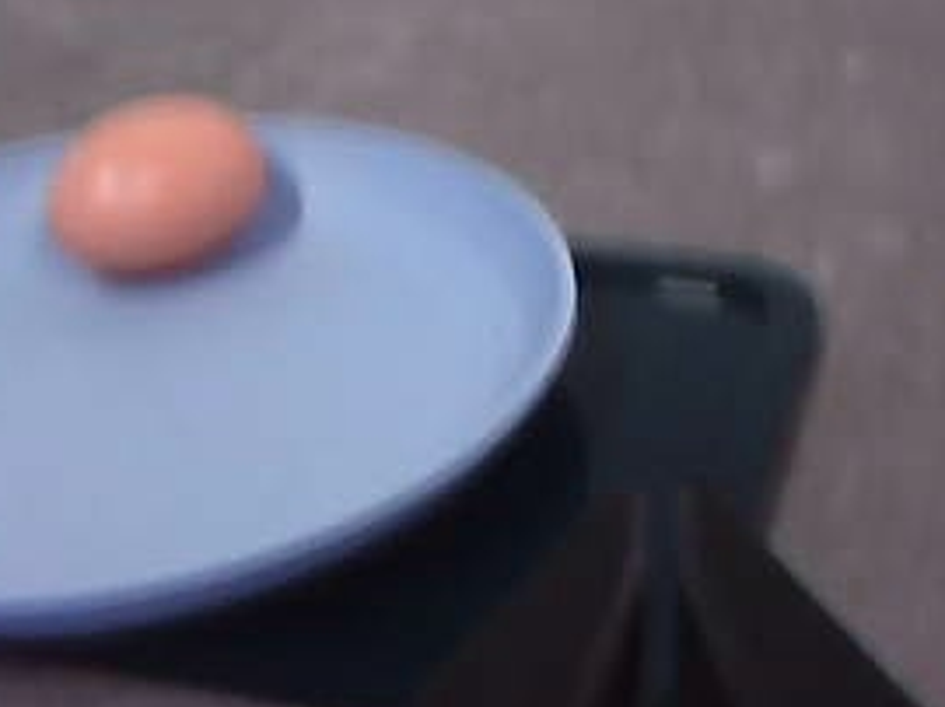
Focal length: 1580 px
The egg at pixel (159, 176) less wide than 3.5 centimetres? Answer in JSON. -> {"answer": false}
